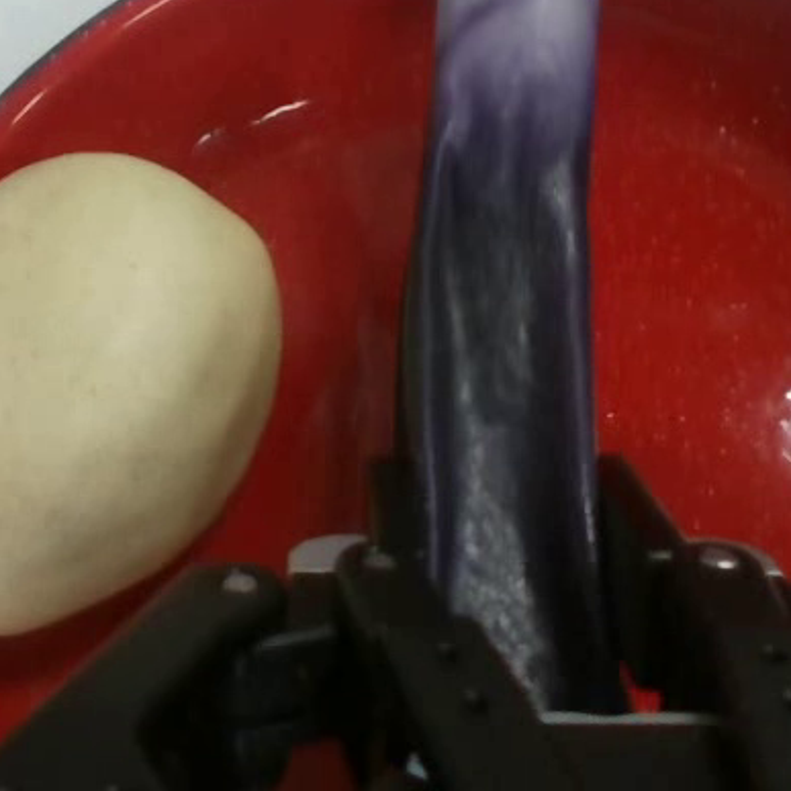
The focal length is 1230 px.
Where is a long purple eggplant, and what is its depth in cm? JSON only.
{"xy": [507, 321], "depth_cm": 17.2}
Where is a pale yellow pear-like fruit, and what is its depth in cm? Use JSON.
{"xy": [68, 391], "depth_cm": 20.2}
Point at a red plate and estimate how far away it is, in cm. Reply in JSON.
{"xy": [742, 176], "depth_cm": 25.9}
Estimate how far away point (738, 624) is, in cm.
11.7
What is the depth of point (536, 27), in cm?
18.2
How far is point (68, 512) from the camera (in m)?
0.204
